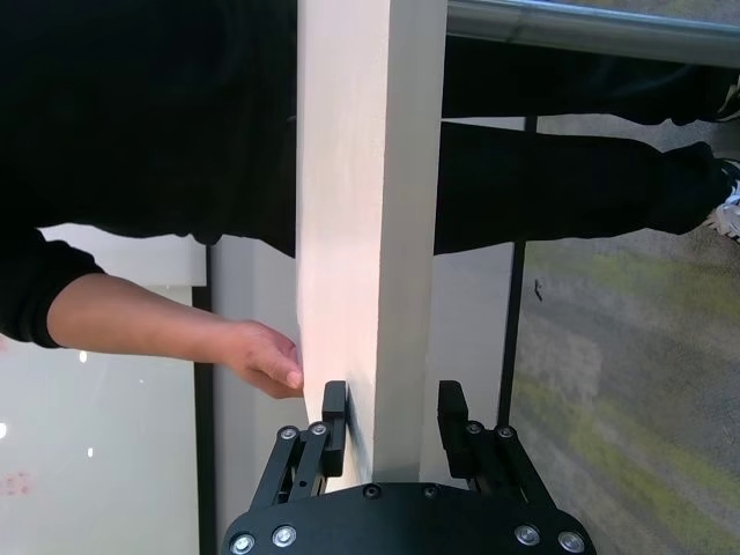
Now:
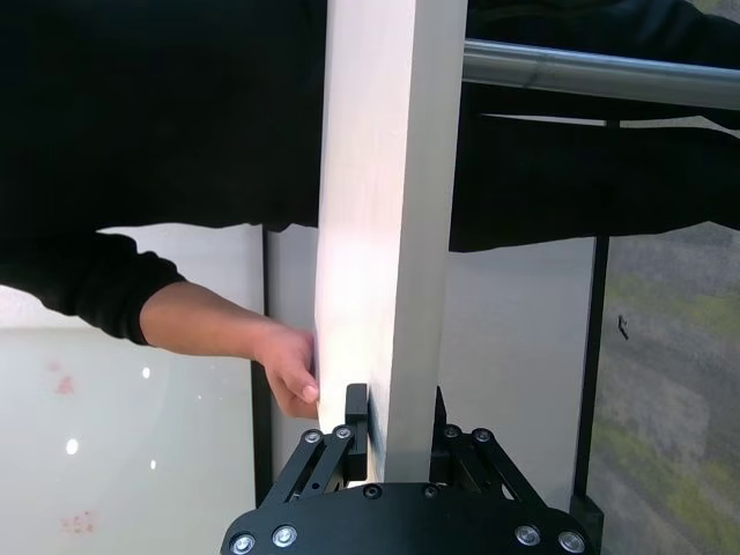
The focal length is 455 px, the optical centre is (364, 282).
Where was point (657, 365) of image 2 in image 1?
[564, 321]
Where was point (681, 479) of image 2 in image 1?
[580, 418]
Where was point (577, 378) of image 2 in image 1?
[500, 339]
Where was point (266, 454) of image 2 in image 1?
[208, 412]
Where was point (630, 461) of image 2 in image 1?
[542, 410]
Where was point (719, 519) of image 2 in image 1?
[606, 446]
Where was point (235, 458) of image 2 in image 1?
[177, 416]
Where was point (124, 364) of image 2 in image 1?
hidden
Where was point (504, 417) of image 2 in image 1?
[434, 376]
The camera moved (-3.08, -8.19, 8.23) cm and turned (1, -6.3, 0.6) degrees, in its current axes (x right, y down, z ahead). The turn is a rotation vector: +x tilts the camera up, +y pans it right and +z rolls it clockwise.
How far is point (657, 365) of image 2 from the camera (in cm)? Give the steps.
Same point in image 1: (564, 321)
Lens distortion: small
Corrected for the turn = (564, 321) rotated by (-1, 6.3, -0.6) degrees = (628, 329)
Parallax in y = 329 − 365 = -36 px
Pixels from centre = 329 − 282 = 47 px
Depth = (focal length × move down − pixels from centre × move ahead) / parallax = (455 × (-8.19) − 47 × 8.23) / (-36) = (-3726.45 − 386.81) / (-36) = -4113.26 / (-36) = 114.3 cm
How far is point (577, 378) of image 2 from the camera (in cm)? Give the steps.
Same point in image 1: (500, 339)
Lens distortion: small
Corrected for the turn = (500, 339) rotated by (-1, 6.3, -0.6) degrees = (558, 348)
Parallax in y = 348 − 378 = -30 px
Pixels from centre = 348 − 282 = 66 px
Depth = (focal length × move down − pixels from centre × move ahead) / parallax = (455 × (-8.19) − 66 × 8.23) / (-30) = (-3726.45 − 543.18) / (-30) = -4269.63 / (-30) = 142.3 cm
